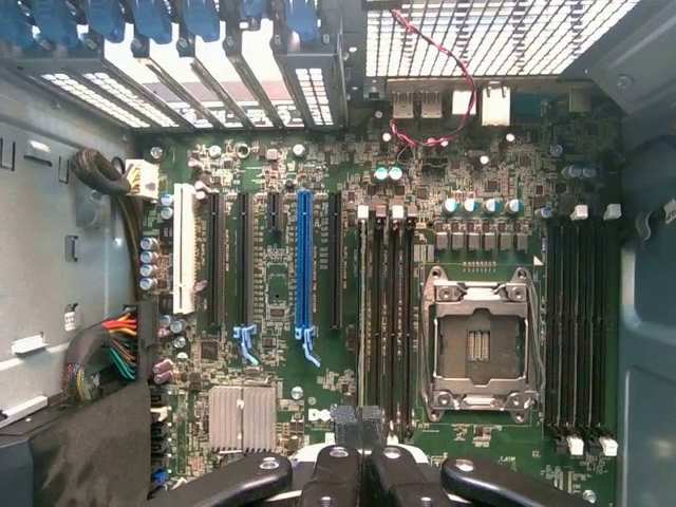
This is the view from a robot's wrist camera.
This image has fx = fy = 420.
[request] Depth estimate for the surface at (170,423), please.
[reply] 29.0 cm or so.
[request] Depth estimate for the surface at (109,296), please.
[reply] 26.6 cm or so.
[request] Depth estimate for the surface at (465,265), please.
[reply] 27.8 cm or so.
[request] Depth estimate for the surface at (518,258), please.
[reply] 27.6 cm or so.
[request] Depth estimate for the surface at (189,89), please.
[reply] 21.6 cm or so.
